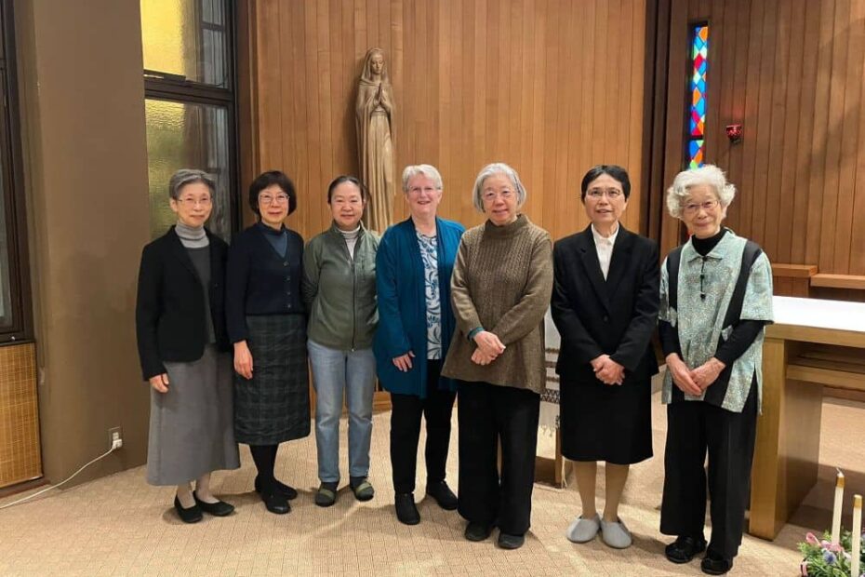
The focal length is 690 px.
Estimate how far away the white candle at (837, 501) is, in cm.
187.2
